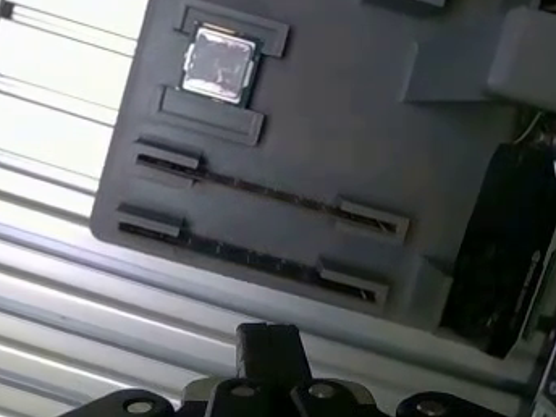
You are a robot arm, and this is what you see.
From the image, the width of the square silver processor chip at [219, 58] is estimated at 34 mm.
